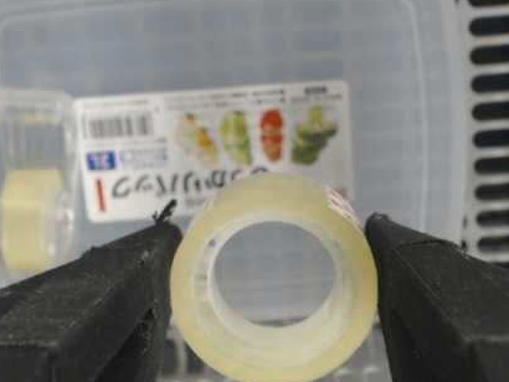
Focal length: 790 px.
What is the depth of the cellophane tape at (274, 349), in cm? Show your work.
Physical span ≈ 3.8 cm
Opposite edges: (170, 280), (376, 280)
Apparent span = 376 - 170 = 206 px
Depth = focal length * physical span / apparent span = 790 * 3.8 / 206 = 14.6 cm
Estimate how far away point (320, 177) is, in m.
0.331
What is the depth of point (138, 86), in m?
0.322
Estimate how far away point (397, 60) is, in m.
0.320
